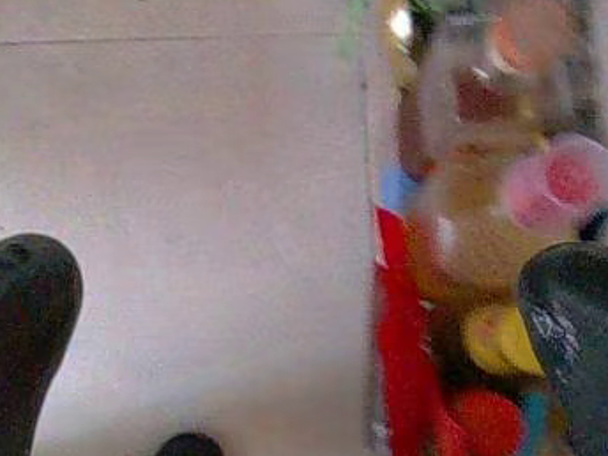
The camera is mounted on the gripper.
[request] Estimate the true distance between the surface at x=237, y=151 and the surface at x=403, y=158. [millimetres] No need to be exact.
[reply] approximately 199 mm
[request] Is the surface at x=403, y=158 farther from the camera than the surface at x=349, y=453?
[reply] no
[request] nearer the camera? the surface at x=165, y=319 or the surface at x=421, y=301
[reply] the surface at x=421, y=301
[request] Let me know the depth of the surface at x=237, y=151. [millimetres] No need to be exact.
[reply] approximately 663 mm
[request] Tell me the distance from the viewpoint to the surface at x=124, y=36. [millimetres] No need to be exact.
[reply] approximately 670 mm
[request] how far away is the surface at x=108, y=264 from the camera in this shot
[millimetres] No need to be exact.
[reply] approximately 641 mm
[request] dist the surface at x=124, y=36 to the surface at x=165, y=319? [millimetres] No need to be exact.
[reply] approximately 273 mm
